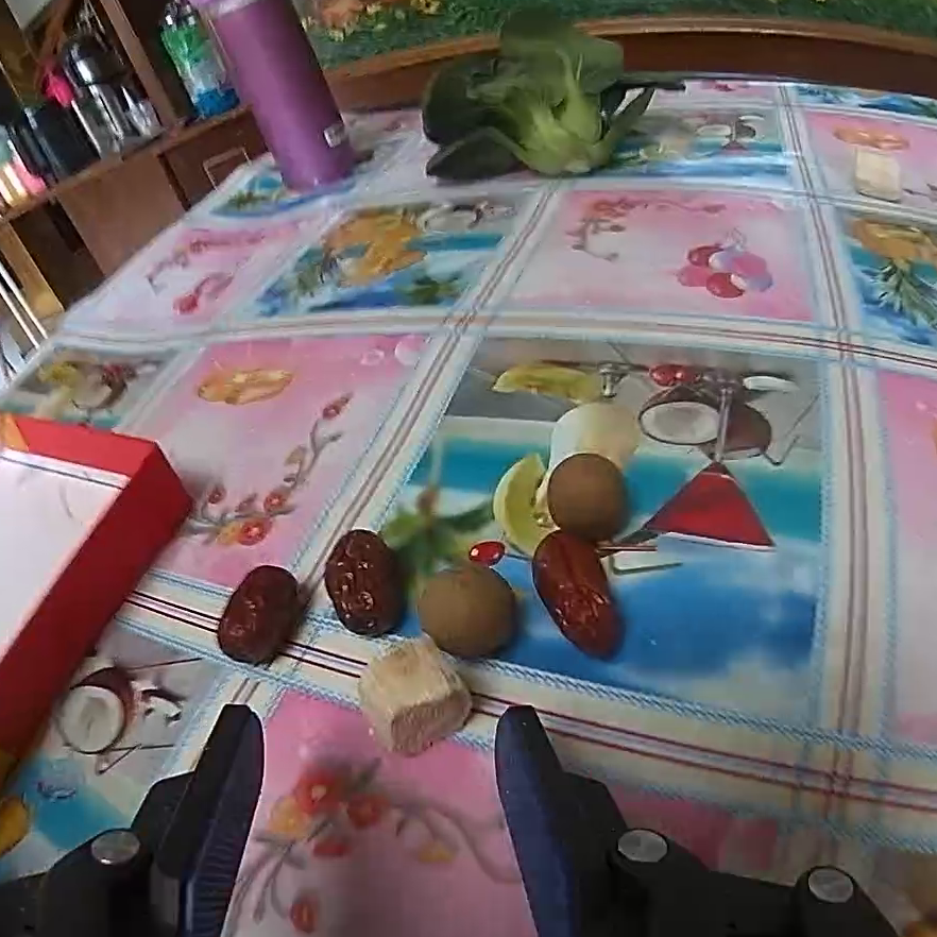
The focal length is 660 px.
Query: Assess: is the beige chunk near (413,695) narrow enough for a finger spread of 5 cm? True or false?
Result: True
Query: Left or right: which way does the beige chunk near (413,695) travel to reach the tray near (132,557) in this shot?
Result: Left
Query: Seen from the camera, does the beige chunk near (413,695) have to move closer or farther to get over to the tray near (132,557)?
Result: Farther
